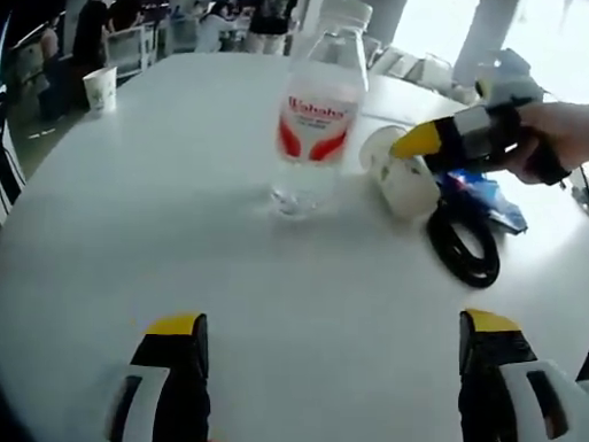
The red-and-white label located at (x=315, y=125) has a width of 4.6cm.
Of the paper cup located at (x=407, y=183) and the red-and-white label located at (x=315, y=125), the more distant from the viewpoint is the paper cup.
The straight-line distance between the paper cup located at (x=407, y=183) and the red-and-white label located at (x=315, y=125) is 11.1cm.
